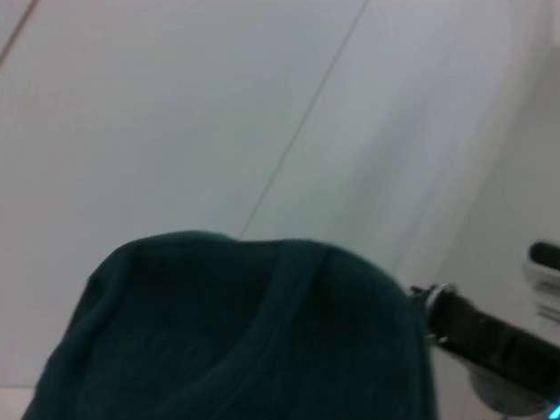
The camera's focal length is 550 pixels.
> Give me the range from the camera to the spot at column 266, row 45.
around 0.57 meters
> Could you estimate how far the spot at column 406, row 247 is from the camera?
around 1.24 meters
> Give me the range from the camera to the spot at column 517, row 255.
around 1.60 meters
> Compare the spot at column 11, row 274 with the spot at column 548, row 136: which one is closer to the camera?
the spot at column 11, row 274
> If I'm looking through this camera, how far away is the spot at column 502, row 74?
around 1.27 meters
